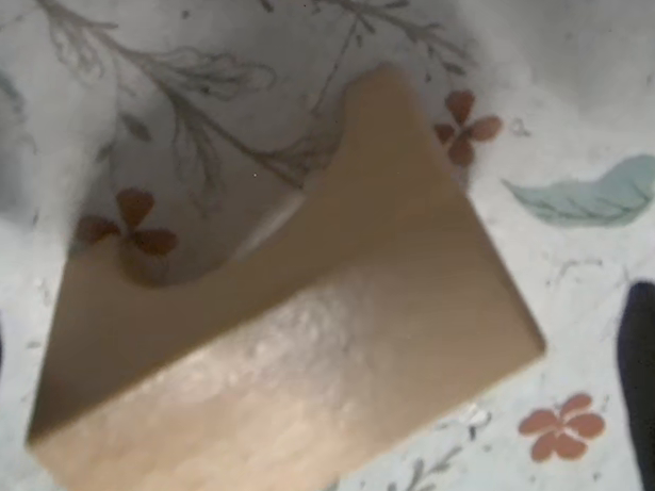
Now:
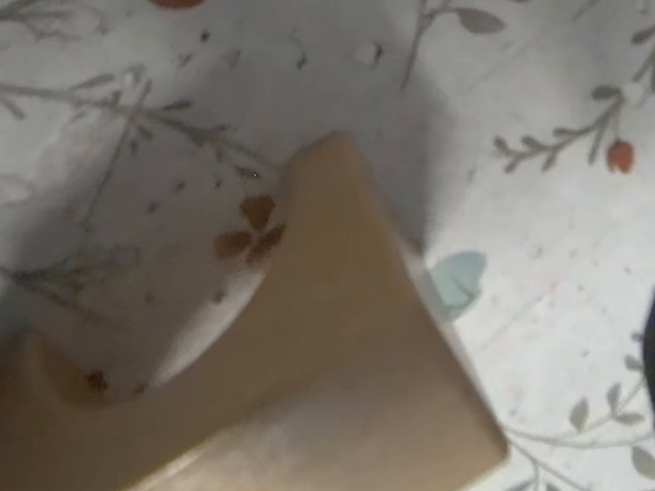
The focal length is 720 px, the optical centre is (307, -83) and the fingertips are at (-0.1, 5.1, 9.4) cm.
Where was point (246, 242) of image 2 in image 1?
[449, 134]
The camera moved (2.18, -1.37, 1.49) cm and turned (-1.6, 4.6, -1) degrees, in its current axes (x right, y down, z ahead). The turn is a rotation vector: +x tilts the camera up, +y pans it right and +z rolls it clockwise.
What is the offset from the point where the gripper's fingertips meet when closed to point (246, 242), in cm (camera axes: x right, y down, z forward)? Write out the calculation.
Same point in image 1: (449, 134)
Lens distortion: small
Without the rotation = (449, 134) rotated by (1.6, -4.6, 1) degrees = (385, 112)
Disparity in x = 385 - 246 = 139 px
Pixels from centre = 385 - 307 = 78 px
Depth = (focal length × move right - pixels from centre × move ahead) / disparity = (720 × 2.18 - 78 × 1.49) / 139 = (1569.6 - 116.22) / 139 = 1453.38 / 139 = 10.5 cm
Right of the camera ≈ -0.9 cm
Down from the camera ≈ 4.4 cm
From the fingertips = (right, down, depth) - fingertips = (-0.9, 4.4, 10.5) - (-0.1, 5.1, 9.4) = (-0.8, -0.7, 1.1) cm
Is that point where the fingertips would close? maybe
